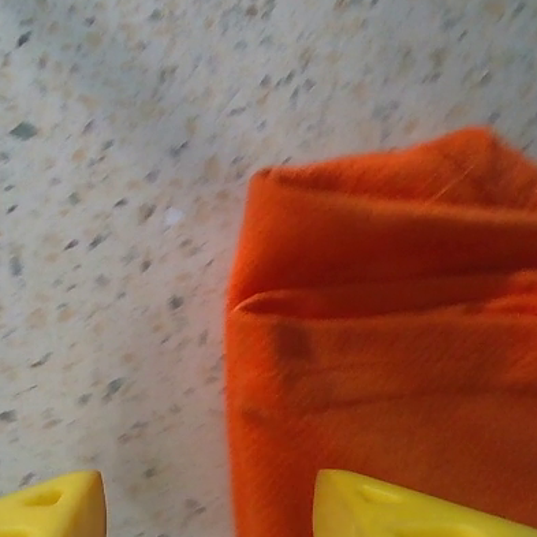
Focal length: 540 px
[request] how far ahead along the gripper direction is the orange cloth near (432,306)
Roughly is fine.
[reply] 38 mm
[request] Report the horizontal and vertical correction that brings the gripper in line with the orange cloth. Roughly is fine.
[reply] 50 mm right, 18 mm up
